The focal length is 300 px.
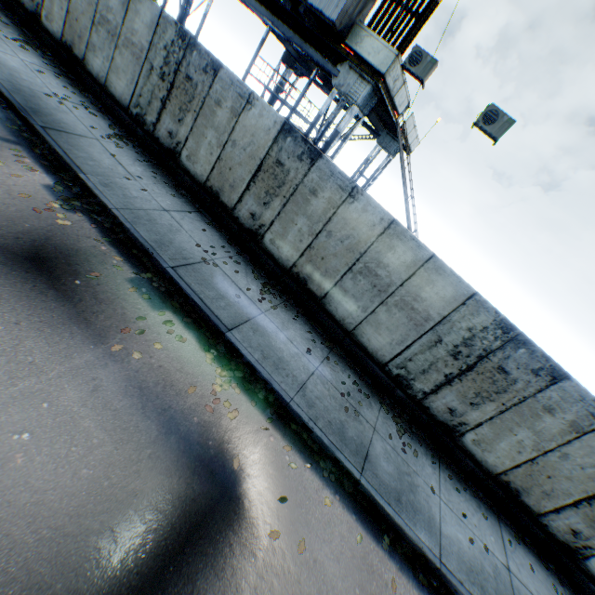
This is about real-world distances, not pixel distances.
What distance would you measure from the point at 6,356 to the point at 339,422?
5.41 m

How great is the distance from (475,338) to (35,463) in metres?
7.78

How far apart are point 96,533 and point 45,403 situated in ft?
5.09

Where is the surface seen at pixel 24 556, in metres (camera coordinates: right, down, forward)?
(-2.44, 2.31, 2.66)

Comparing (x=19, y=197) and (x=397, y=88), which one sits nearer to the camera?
(x=19, y=197)

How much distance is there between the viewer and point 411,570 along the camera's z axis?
4969 mm

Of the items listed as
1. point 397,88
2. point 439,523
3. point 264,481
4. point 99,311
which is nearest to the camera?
point 264,481

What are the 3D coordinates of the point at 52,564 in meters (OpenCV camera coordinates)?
(-2.24, 2.44, 2.72)

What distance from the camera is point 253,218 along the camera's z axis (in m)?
8.46

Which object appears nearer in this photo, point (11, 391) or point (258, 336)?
point (11, 391)

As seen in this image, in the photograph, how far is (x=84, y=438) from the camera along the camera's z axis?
11.5 ft

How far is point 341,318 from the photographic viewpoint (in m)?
8.05

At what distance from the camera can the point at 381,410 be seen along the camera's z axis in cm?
739

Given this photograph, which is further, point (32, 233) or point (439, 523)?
point (439, 523)

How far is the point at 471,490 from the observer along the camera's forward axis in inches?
290

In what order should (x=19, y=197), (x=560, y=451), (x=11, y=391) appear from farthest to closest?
(x=560, y=451) > (x=19, y=197) > (x=11, y=391)

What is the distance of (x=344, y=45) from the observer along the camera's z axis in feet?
35.3

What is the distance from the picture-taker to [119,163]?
800 centimetres

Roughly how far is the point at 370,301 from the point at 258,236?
11.9 ft

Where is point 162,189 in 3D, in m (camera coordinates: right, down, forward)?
(-3.84, -3.07, 8.44)

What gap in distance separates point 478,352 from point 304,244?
4.95 m

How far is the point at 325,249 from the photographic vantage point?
779 centimetres

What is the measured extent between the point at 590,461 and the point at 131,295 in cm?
1006
